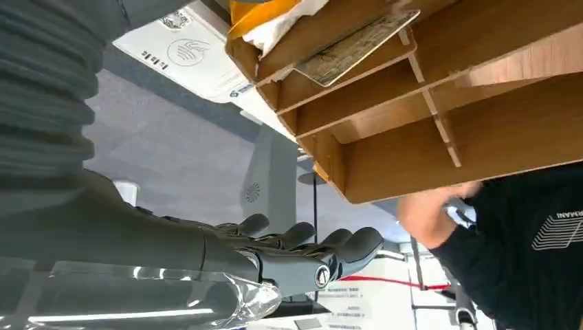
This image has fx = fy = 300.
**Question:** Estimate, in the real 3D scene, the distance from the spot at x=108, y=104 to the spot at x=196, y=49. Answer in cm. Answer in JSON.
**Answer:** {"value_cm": 177.5}

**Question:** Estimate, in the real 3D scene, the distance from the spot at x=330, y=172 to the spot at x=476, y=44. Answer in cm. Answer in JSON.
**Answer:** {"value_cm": 13.5}

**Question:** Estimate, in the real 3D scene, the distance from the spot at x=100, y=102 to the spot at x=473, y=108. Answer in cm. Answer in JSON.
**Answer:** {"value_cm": 194.8}

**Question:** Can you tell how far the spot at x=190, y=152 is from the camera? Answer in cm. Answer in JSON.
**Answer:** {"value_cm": 223.9}

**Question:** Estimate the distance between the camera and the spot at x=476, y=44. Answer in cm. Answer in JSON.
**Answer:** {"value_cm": 16.0}

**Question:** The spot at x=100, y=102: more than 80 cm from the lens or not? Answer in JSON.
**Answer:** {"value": true}

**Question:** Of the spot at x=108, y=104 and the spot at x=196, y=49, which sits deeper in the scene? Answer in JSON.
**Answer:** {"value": "spot at x=108, y=104"}

